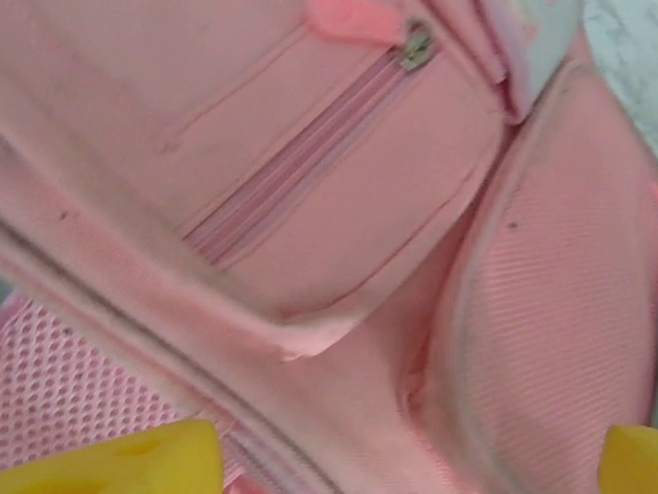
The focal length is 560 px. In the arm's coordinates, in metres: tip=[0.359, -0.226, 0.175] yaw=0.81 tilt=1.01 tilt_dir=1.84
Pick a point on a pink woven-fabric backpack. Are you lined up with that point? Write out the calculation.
Pink woven-fabric backpack: at (320, 197)
Where the gripper would land if lowered straight down: (277, 448)
Error right in the image ≈ 0.001 m
Error up in the image ≈ 0.062 m
Image right, in the arm's axes = (cos(yaw), sin(yaw)) = (cos(0.81), sin(0.81)) = (0.689, 0.724)
Image up, in the arm's axes = (-sin(yaw), cos(yaw)) = (-0.724, 0.689)
Move = error right × image right + error up × image up = 0.001 × (0.689, 0.724) + 0.062 × (-0.724, 0.689) = (-0.044, 0.043) m
New position = tip + move = (0.359, -0.226) + (-0.044, 0.043) = (0.315, -0.183) m
Distance to move = √((-0.044)² + 0.043²) = 0.062 m
Lined up (within 0.02 m)? 0.062 ≥ 0.02, so no
